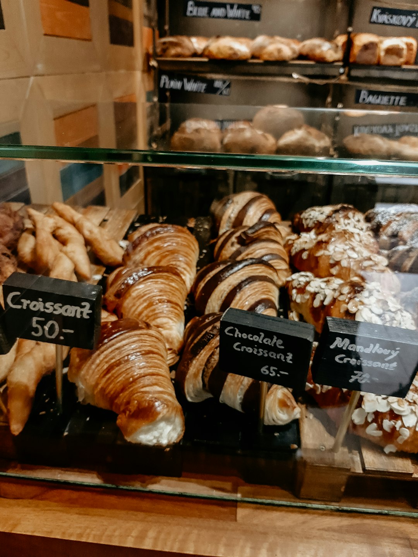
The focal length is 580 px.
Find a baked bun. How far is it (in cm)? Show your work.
Pixel: (336, 254)
Edges: (290, 250), (387, 259)
Apparent span = sqrt((387 - 290)^2 + (259 - 250)^2) = 97 px
Actual span ≈ 12.6 cm
Distance from the camera = focal length * actual span / apparent span = 580 * 12.6 / 97 = 75.3 cm
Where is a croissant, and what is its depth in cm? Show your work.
Pixel: (130, 381)
Edges: (101, 327), (170, 444)
Apparent span = sqrt((170 - 101)^2 + (444 - 327)^2) = 136 px
Actual span ≈ 12.6 cm
Distance from the camera = focal length * actual span / apparent span = 580 * 12.6 / 136 = 53.7 cm
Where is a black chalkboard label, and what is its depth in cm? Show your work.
Pixel: (266, 348)
Edges: (220, 332), (308, 363)
Apparent span = sqrt((308 - 220)^2 + (363 - 332)^2) = 93 px
Actual span ≈ 7.8 cm
Distance from the camera = focal length * actual span / apparent span = 580 * 7.8 / 93 = 48.6 cm
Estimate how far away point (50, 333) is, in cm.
50.7
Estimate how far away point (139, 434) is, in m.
0.519
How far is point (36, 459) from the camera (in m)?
0.547
